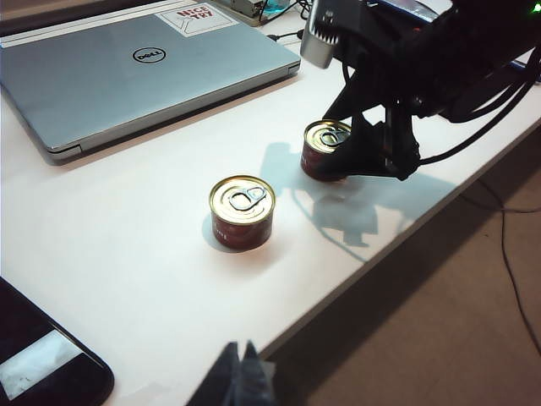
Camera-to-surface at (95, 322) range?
270 mm.
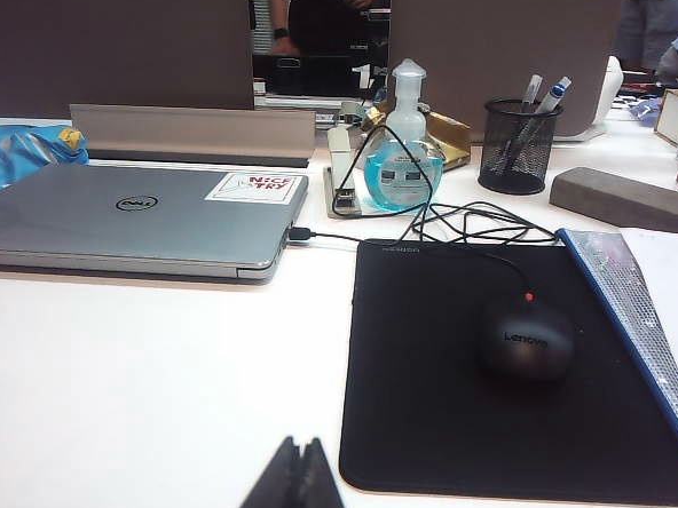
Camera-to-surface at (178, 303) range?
419 mm.
